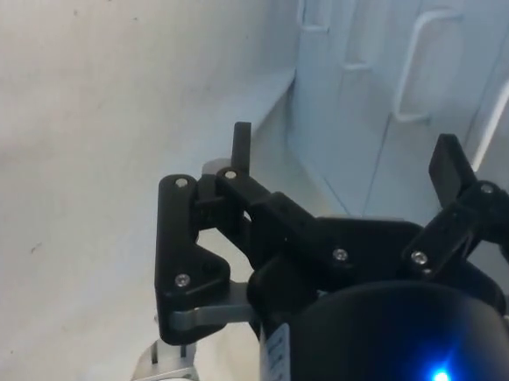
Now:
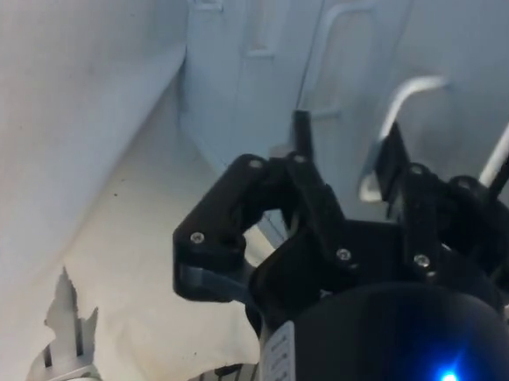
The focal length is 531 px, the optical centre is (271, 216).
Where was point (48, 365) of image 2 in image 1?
[154, 362]
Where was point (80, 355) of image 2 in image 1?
[183, 356]
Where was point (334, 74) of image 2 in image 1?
[424, 81]
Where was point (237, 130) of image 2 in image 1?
[335, 143]
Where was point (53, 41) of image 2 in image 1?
[178, 61]
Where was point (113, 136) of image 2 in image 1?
[224, 148]
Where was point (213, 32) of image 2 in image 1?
[319, 53]
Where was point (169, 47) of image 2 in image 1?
[280, 69]
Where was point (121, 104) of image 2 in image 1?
[233, 120]
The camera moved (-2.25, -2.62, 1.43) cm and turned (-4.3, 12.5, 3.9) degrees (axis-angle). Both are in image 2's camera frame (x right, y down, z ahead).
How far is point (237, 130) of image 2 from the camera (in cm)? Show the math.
Same point in image 1: (335, 143)
Lens distortion: small
With the camera's turn undone = (335, 143) rotated by (4.3, -12.5, -3.9) degrees = (212, 102)
Disparity in y = 102 − 130 = -28 px
Pixels from centre = 102 − 216 = -114 px
Depth = (focal length × move down − pixels from centre × move ahead) ÷ disparity = (531 × (-2.62) − (-114) × 1.43) ÷ (-28) = (-1391.22 − (-163.02)) ÷ (-28) = -1228.2 ÷ (-28) = 43.9 cm
